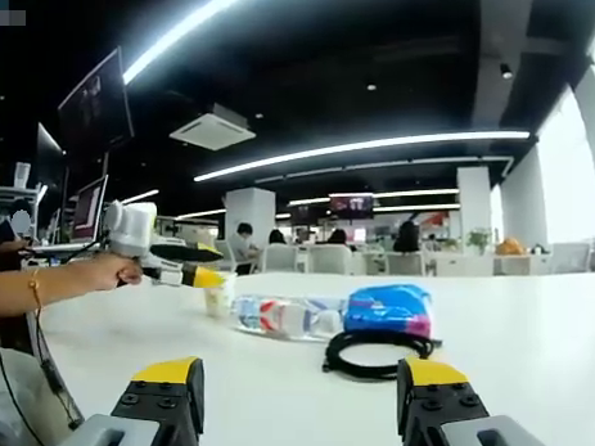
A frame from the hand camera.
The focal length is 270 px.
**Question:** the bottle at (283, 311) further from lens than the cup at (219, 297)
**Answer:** No

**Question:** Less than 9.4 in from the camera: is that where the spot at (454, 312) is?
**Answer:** No

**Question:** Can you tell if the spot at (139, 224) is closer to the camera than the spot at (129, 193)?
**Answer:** Yes

